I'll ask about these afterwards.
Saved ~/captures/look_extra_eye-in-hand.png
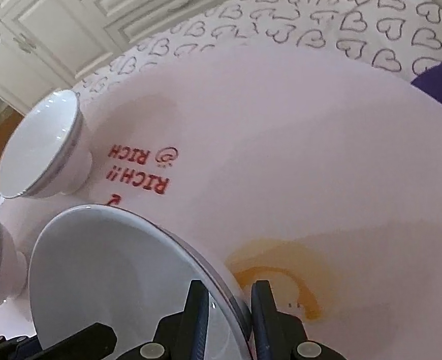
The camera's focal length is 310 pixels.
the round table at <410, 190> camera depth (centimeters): 16.1
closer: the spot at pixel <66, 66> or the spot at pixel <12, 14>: spot at pixel <12, 14>
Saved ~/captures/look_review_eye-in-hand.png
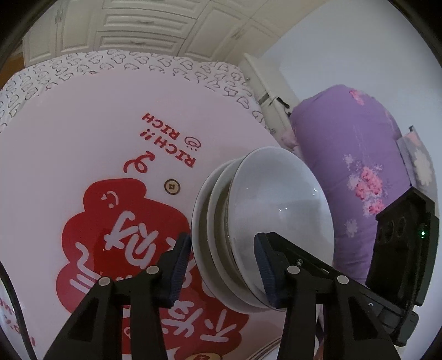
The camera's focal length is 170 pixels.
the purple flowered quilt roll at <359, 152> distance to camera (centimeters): 31.8
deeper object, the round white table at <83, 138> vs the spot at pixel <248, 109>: spot at pixel <248, 109>
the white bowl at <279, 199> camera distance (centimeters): 16.4
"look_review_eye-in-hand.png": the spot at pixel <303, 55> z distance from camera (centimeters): 97.0
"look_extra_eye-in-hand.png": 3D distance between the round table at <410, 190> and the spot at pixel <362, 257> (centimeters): 5.0
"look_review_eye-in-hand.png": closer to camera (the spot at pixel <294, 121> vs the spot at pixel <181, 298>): spot at pixel <181, 298>
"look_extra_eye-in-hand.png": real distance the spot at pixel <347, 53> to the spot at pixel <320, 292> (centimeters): 76.3
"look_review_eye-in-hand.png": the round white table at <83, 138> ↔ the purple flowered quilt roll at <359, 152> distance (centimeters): 51.9
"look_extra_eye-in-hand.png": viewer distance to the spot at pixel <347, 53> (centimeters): 74.1
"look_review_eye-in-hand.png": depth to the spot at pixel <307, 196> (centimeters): 16.4
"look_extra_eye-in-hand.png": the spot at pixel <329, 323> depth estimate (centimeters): 14.8
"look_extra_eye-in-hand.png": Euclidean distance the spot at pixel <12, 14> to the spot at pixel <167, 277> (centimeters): 171.0
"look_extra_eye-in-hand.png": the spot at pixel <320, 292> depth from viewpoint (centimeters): 15.8
